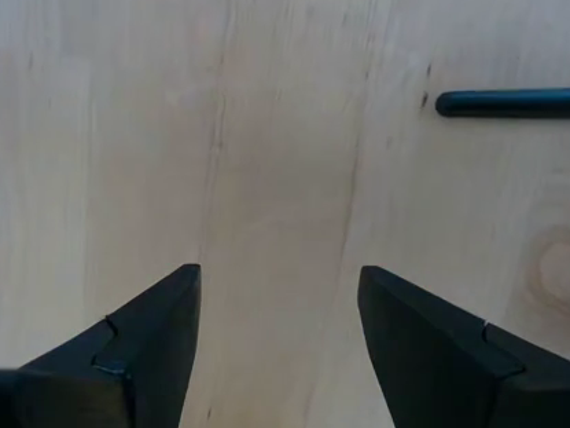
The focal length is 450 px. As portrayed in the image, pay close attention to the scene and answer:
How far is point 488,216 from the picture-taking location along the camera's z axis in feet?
0.426

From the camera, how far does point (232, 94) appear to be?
137 mm

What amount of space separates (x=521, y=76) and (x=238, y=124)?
0.256ft

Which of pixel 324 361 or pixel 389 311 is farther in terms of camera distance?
pixel 324 361

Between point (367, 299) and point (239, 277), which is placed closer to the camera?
point (367, 299)

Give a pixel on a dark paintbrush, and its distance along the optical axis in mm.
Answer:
(556, 101), 118 mm

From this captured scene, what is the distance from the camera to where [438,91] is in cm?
12.5

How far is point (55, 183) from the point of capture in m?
0.159

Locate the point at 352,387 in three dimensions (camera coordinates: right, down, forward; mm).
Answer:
(22, 57, 151)

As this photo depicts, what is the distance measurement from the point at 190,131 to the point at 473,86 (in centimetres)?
8.3

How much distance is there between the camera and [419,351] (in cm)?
8.1

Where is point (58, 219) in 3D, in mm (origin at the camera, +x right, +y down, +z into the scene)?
(-87, 2, 163)

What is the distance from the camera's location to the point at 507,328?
136 mm

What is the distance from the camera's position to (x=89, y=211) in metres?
0.159

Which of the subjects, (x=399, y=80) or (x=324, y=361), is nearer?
(x=399, y=80)

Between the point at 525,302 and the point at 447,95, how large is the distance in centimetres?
6.2

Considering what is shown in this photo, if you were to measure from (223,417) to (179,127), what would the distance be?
108mm

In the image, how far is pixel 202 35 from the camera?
0.135 metres
